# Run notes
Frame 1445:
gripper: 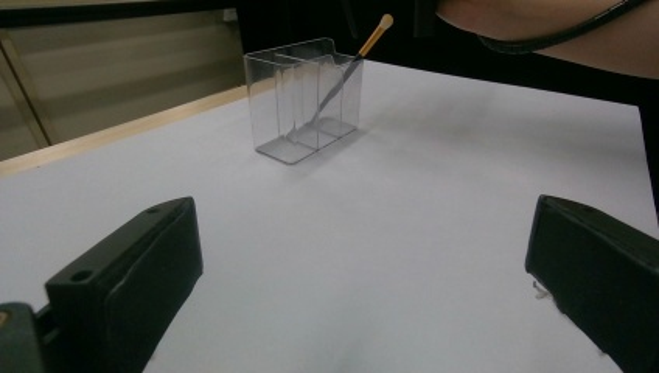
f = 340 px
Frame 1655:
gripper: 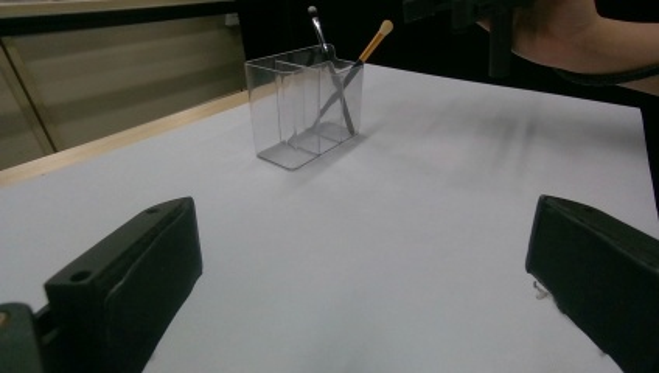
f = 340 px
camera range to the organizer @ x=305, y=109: 12.8 in.
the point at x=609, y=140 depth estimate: 16.5 in.
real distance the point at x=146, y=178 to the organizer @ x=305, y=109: 6.7 in.
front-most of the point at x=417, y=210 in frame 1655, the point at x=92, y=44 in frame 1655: The point at x=417, y=210 in frame 1655.
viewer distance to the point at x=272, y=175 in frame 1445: 12.9 in.
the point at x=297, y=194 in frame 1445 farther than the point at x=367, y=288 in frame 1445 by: 3.4 in.
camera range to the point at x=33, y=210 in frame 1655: 11.3 in.
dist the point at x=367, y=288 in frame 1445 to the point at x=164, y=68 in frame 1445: 63.9 in.
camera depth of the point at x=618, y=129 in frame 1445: 17.4 in.
